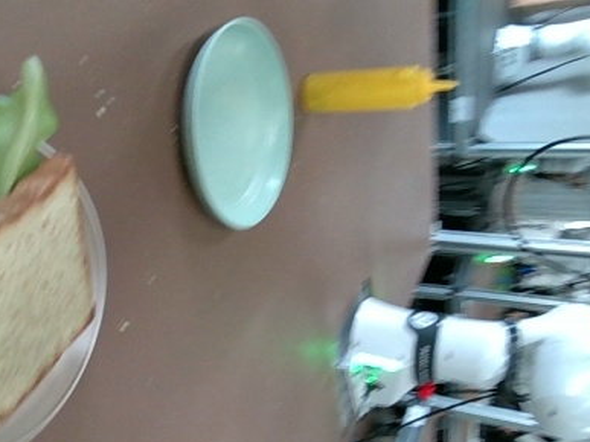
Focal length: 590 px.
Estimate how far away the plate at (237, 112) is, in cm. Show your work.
Actual span ≈ 19.6 cm
Edges: (237, 19), (237, 229)
Apparent span = 229 - 19 = 210 px
Depth = focal length × actual span / apparent span = 590 × 19.6 / 210 = 55.1 cm
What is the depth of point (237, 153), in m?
0.609
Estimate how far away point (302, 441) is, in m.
0.898
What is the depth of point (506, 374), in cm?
94.3
